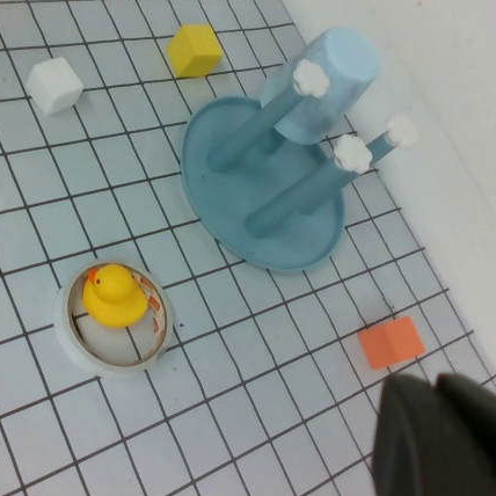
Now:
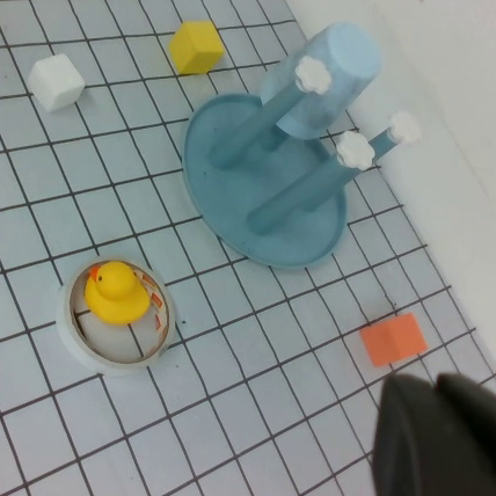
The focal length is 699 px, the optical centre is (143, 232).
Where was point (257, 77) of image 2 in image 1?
[256, 80]
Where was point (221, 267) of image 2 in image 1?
[219, 270]
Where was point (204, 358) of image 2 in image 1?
[202, 361]
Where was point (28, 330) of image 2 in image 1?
[26, 333]
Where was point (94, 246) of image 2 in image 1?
[92, 249]
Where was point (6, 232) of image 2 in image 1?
[4, 235]
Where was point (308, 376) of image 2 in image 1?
[306, 378]
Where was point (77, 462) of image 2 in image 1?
[74, 466]
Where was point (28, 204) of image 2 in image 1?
[26, 207]
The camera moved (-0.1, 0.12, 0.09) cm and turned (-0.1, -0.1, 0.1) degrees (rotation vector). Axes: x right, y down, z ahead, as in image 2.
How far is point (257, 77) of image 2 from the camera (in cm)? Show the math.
Match in image 1: (256, 80)
Lens distortion: small
With the camera's turn undone = (256, 80) rotated by (0.1, 0.1, -0.1) degrees = (257, 78)
Disparity in y = 78 − 77 = 1 px, too small to triangulate
Estimated depth ≈ 73.6 cm
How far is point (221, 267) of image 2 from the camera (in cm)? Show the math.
Match in image 1: (219, 270)
Lens distortion: small
With the camera's turn undone = (219, 270) rotated by (0.1, 0.1, -0.1) degrees = (220, 269)
Disparity in y = 269 − 267 = 2 px, too small to triangulate
Estimated depth ≈ 61.3 cm
